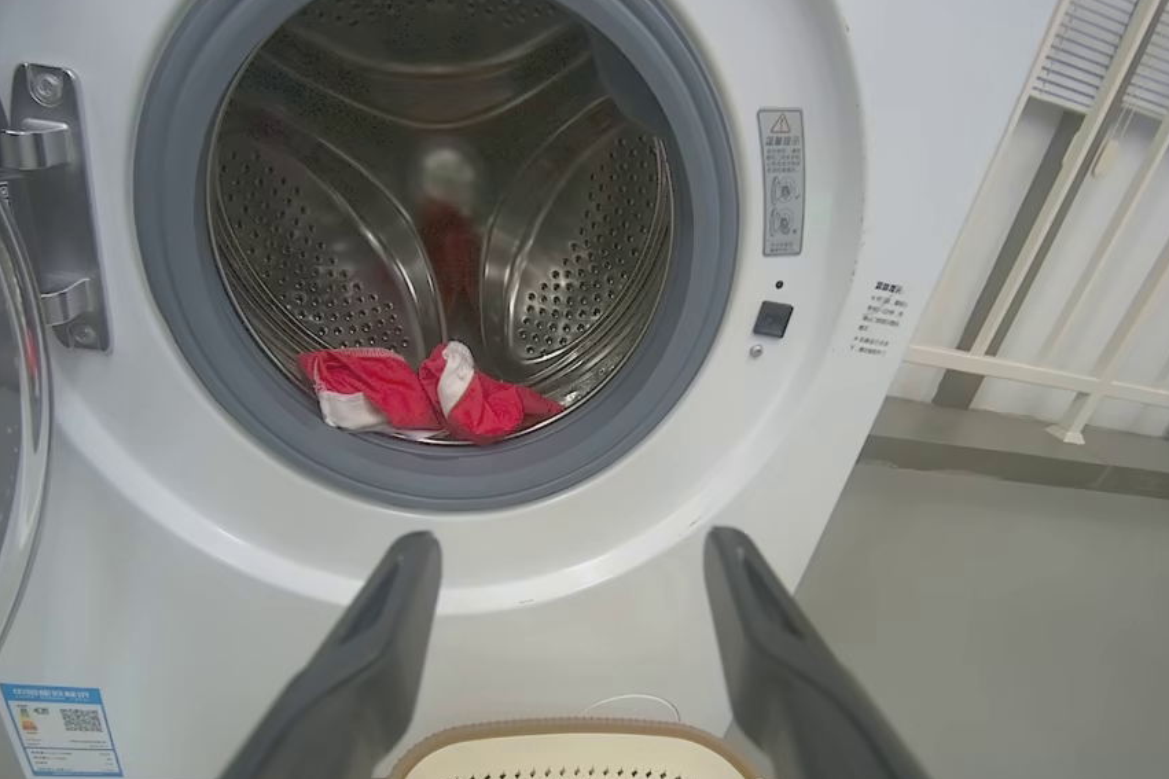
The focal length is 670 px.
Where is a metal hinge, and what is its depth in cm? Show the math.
Pixel: (51, 209)
Opposite edges: (19, 65), (54, 332)
Apparent span = √((54 - 19)² + (332 - 65)²) = 269 px
Actual span ≈ 12.5 cm
Depth = focal length · actual span / apparent span = 670 · 12.5 / 269 = 31.1 cm
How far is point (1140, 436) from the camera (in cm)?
147.4
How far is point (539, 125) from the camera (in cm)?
61.6
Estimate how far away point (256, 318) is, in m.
0.442
